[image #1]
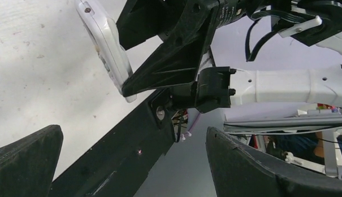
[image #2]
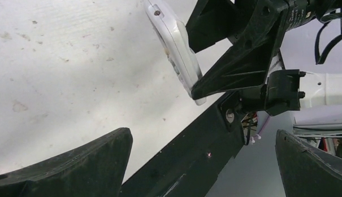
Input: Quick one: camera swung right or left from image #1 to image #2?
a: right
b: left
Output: b
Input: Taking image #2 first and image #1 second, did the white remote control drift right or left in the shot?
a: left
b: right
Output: a
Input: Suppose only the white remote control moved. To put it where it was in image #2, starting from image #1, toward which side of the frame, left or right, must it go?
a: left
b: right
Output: b
